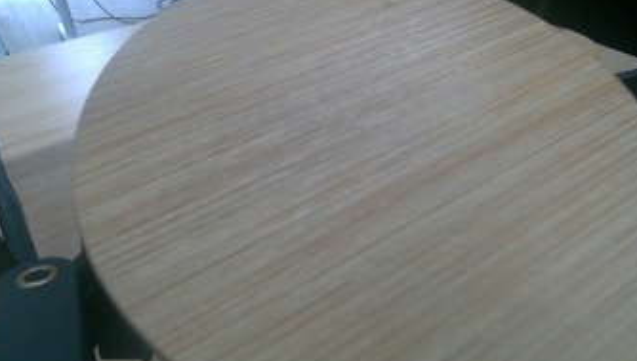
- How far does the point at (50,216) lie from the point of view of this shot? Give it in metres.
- 0.255 metres
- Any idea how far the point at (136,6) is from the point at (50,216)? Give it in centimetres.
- 207.0 centimetres
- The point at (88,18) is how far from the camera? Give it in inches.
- 72.5 inches
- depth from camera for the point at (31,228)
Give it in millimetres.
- 248 millimetres
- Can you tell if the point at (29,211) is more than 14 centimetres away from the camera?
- yes
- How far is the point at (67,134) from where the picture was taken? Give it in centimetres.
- 31.7 centimetres
